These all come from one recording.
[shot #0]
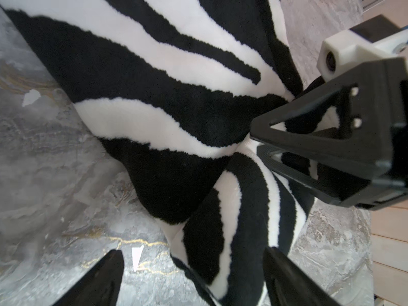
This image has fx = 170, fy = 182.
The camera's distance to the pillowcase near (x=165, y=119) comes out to 138 millimeters.
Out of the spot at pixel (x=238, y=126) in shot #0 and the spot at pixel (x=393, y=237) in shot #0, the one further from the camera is the spot at pixel (x=393, y=237) in shot #0.
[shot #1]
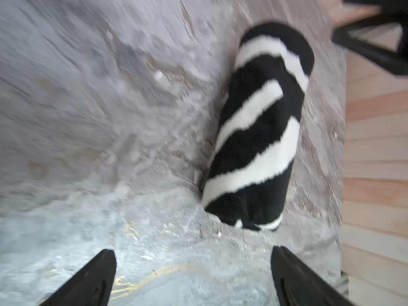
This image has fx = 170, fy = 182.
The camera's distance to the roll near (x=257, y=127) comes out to 212 millimeters.
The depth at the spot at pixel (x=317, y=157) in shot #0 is 110 millimeters.
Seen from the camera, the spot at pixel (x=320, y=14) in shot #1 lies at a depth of 473 millimeters.
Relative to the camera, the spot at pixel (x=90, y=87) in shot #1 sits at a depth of 167 millimeters.
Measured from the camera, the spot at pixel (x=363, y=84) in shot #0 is 103 millimeters away.
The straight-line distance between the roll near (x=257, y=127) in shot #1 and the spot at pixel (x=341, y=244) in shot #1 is 523 millimeters.
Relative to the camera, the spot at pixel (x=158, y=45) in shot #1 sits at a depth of 210 millimeters.
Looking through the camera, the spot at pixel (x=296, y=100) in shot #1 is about 234 millimeters away.
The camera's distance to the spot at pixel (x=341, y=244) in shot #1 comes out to 512 millimeters.
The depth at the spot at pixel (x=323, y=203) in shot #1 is 450 millimeters.
